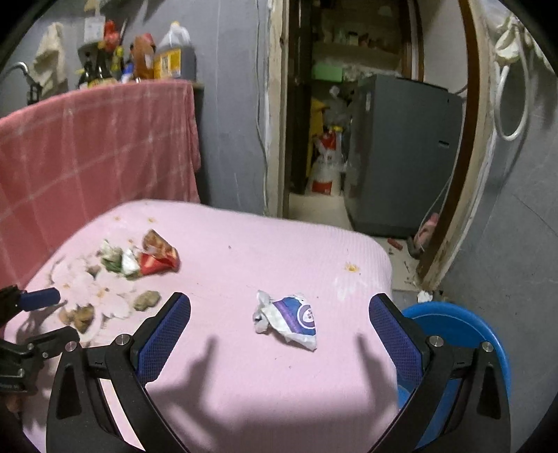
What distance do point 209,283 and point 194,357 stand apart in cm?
7.8

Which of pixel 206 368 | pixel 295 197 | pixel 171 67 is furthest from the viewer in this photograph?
pixel 295 197

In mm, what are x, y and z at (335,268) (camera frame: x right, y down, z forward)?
(58, 36, 205)

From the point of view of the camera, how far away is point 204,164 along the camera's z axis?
2.259ft

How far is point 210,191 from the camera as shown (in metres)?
0.742

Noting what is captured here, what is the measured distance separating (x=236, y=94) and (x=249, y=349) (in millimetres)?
651

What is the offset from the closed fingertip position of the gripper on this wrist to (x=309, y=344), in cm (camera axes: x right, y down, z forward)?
(2.1, 3.9, 0.0)

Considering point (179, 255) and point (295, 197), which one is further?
point (295, 197)

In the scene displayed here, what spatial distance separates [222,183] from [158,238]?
55.9 centimetres

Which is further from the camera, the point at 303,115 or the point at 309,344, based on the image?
the point at 303,115

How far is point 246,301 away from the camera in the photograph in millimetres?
174

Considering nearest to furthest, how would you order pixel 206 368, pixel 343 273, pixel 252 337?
pixel 206 368, pixel 252 337, pixel 343 273

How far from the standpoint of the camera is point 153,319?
0.080 meters

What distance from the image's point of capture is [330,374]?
0.116 meters

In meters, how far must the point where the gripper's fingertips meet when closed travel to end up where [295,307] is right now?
0.021

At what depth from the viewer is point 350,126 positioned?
1.238 metres

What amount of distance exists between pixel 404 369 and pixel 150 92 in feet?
1.891

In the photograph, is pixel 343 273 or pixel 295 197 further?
pixel 295 197

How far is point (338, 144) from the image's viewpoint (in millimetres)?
1399

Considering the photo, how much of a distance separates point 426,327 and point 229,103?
73.8 centimetres

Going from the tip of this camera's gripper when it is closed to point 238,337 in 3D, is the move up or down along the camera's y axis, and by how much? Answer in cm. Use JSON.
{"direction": "down", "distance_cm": 4.1}

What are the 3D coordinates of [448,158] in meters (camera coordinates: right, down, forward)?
(0.852, -0.366, 0.763)

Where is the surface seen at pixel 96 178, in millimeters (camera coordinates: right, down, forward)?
(-341, -100, 288)

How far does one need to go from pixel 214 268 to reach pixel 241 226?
3.29 inches

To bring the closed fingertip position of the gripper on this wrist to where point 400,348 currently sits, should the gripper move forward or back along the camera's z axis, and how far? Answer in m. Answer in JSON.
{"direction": "back", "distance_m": 0.061}

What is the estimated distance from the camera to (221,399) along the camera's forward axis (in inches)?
3.92

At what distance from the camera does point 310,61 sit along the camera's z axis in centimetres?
108.6
